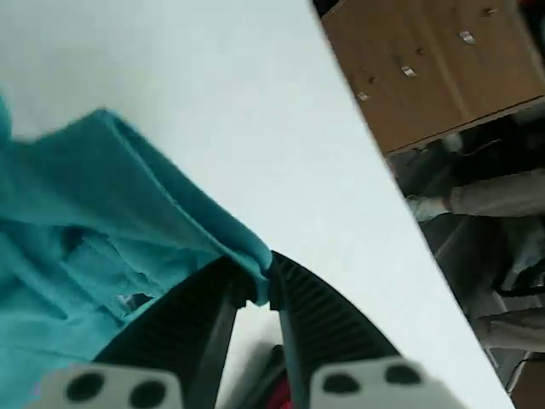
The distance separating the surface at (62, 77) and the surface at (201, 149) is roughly 11.1 cm.
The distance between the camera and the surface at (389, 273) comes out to 41.6 cm.
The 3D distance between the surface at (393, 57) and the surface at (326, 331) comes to 136.2 cm.
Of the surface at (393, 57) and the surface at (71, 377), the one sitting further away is the surface at (393, 57).
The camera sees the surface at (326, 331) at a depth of 9.4 cm.
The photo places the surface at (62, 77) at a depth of 27.6 cm.
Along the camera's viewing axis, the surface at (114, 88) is 29.4 cm out.
